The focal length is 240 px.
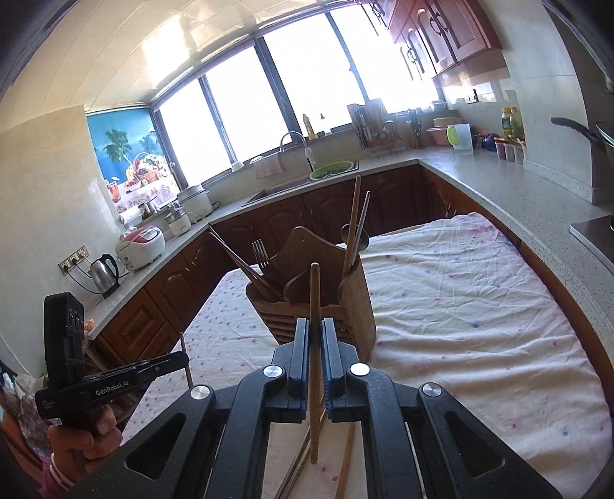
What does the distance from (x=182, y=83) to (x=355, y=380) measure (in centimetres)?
272.7

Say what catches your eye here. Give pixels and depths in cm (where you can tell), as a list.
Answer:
- kitchen window (269, 104)
- countertop (480, 180): 57.2 cm

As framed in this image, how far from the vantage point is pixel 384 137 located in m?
1.389

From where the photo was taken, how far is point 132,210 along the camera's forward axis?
146.1 cm

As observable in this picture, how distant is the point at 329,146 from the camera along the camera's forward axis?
1656 millimetres

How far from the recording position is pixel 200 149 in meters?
2.010

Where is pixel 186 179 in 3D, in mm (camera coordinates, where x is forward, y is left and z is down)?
(2195, 1359, -914)

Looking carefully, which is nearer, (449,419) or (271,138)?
(449,419)

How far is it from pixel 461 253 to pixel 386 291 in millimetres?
188

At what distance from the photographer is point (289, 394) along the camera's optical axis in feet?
0.236

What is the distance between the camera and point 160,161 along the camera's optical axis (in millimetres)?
1904

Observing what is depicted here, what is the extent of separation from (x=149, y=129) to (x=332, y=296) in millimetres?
2659

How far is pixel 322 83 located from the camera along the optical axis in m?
1.548

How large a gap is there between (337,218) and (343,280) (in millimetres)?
1183

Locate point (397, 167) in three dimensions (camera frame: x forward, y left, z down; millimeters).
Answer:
(1162, -467, -524)

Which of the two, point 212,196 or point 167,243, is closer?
point 167,243

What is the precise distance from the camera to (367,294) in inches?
11.75

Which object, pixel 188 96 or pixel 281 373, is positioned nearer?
pixel 281 373
